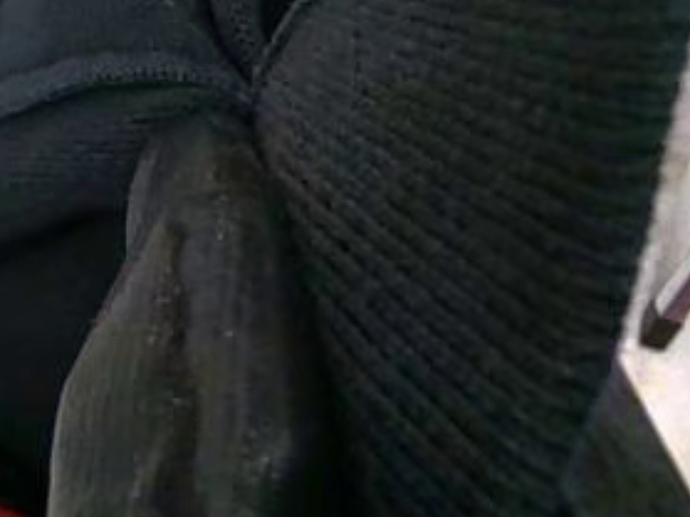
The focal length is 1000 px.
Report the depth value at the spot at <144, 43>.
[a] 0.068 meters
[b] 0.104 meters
b
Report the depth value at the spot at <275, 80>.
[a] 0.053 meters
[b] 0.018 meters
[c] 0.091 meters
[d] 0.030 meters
c
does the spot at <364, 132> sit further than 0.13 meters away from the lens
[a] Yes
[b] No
b
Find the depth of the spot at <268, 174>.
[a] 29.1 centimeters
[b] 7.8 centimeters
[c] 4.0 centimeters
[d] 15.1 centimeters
b
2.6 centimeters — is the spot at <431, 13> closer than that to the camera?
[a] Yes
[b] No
b
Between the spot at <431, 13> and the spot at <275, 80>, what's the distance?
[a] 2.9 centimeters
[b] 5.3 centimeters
a
